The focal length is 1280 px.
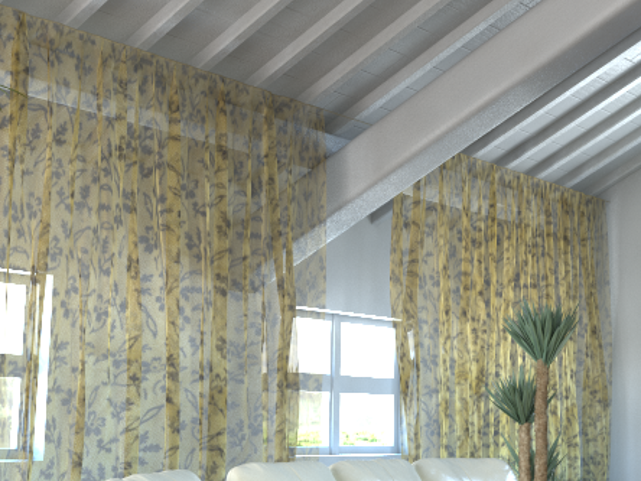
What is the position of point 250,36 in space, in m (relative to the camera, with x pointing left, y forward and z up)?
(0.35, 6.31, 1.01)

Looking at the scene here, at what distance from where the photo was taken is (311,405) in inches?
469

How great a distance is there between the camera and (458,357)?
18.2m

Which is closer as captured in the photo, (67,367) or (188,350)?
(67,367)

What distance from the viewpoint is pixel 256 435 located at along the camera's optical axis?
11.3 metres

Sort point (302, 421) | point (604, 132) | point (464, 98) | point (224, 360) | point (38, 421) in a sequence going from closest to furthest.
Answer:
point (464, 98)
point (604, 132)
point (38, 421)
point (302, 421)
point (224, 360)

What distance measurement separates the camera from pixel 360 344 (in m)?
8.79

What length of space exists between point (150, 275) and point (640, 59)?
4.53 meters

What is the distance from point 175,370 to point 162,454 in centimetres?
322

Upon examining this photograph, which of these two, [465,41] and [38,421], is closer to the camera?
[465,41]

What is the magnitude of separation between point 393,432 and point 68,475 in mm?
2556

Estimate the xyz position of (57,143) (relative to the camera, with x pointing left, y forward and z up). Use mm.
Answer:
(2177, 10529, 799)

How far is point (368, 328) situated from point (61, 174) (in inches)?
123

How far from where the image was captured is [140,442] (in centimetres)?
1035

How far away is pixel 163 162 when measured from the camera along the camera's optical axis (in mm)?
10604

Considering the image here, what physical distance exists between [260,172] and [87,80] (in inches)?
83.0

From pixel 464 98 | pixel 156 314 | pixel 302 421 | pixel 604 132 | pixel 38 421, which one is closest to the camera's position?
pixel 464 98

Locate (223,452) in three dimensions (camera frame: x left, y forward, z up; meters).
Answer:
(0.98, 12.82, -2.12)

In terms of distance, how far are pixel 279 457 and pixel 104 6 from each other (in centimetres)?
943

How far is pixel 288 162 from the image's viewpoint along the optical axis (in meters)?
11.0

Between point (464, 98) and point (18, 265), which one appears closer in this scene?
point (464, 98)

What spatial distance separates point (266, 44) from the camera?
253 inches

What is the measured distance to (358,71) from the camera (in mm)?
6839
